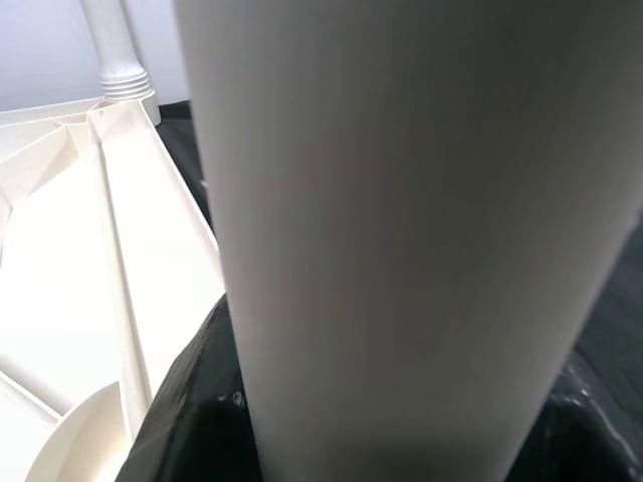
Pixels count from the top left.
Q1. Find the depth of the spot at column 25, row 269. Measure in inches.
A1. About 9.1 inches from the camera.

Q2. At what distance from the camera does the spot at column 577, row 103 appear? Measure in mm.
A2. Depth: 39 millimeters.

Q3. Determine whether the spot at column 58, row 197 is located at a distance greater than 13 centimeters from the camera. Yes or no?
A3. Yes.

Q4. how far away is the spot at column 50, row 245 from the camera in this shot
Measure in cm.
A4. Estimated at 24.8 centimeters.

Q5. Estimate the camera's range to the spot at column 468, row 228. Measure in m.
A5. The spot at column 468, row 228 sits about 0.044 meters away.

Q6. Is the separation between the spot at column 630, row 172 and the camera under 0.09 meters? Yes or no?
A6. Yes.

